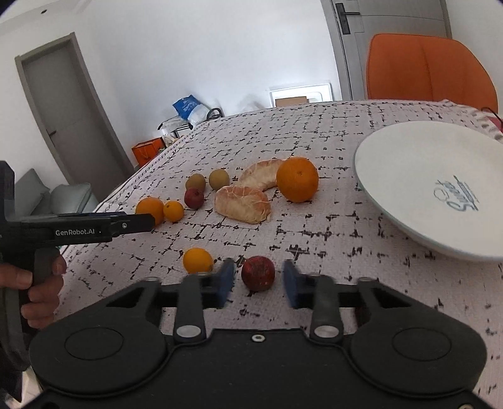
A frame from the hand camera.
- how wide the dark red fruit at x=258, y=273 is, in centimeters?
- 2.3 cm
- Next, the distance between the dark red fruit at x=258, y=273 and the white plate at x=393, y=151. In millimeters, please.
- 184 mm
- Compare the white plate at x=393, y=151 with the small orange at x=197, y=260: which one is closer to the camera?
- the small orange
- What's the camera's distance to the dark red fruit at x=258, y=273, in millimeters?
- 154 mm
